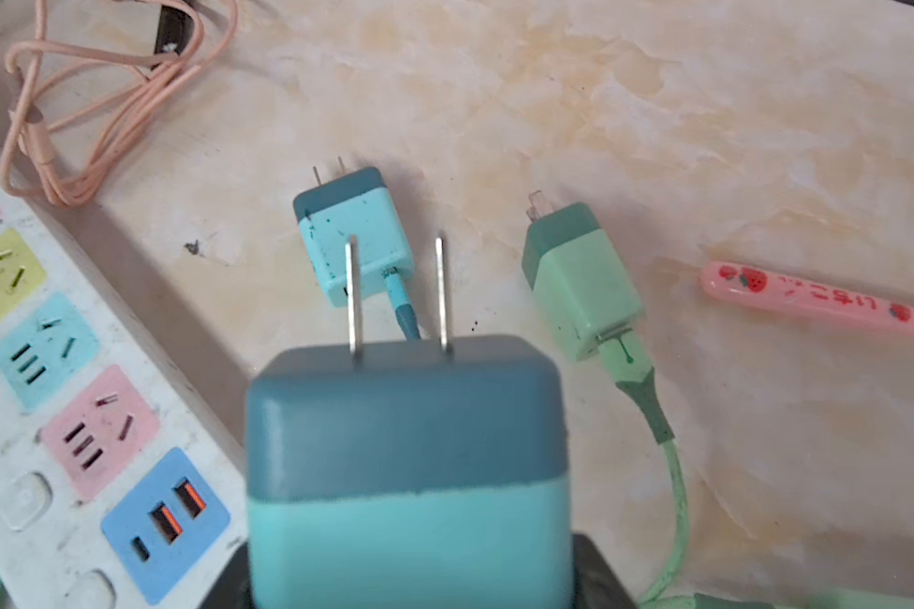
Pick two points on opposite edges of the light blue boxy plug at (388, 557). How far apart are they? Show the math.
True size ≈ 4.0 cm
Endpoints: (251, 566), (571, 546)
Size in the image = √((571 - 251)² + (566 - 546)²) = 321 px
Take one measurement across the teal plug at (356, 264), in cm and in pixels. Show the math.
True size ≈ 3.9 cm
Endpoints: (317, 278), (408, 247)
Size in the image = √((408 - 317)² + (278 - 247)²) = 96 px
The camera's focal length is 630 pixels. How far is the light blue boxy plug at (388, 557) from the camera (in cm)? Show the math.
Depth = focal length × true size / size in the image = 630 × 4.0 / 321 = 7.9 cm
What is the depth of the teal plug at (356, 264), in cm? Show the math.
Depth = focal length × true size / size in the image = 630 × 3.9 / 96 = 25.6 cm
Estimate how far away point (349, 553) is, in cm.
7.8
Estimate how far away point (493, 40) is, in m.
0.341
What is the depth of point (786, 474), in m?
0.232
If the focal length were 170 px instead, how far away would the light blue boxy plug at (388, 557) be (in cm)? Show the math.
Depth = focal length × true size / size in the image = 170 × 4.0 / 321 = 2.1 cm
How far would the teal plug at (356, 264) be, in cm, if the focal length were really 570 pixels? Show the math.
Depth = focal length × true size / size in the image = 570 × 3.9 / 96 = 23.2 cm
